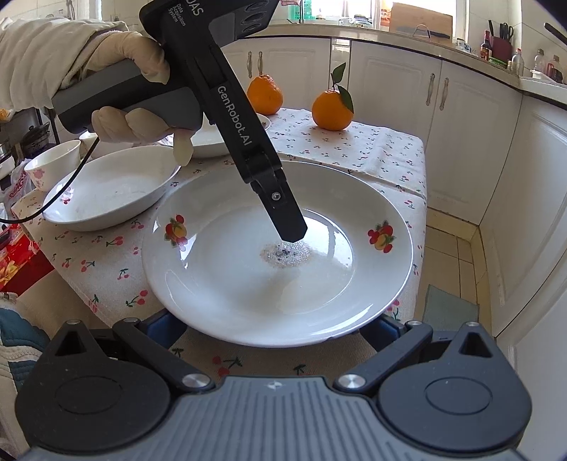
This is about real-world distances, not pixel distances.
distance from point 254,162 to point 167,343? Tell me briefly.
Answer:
Straight-line distance, point 254,162 to point 167,343: 9.3 centimeters.
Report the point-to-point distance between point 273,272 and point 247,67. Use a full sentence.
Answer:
Taking depth into account, point 273,272 and point 247,67 are 128.6 centimeters apart.
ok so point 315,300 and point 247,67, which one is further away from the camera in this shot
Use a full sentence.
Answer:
In this photo, of point 315,300 and point 247,67, the more distant one is point 247,67.
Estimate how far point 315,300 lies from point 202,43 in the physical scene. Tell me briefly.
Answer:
Between point 202,43 and point 315,300, the distance is 14.9 centimeters.
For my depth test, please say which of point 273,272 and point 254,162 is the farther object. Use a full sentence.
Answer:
Measured from the camera, the farther of point 273,272 and point 254,162 is point 273,272.
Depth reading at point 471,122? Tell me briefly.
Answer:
From the lens, point 471,122 is about 75.5 centimeters away.
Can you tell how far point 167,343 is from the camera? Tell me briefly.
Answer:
The depth at point 167,343 is 10.3 centimeters.
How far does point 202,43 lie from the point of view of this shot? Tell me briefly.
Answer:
The camera is separated from point 202,43 by 9.7 centimeters.
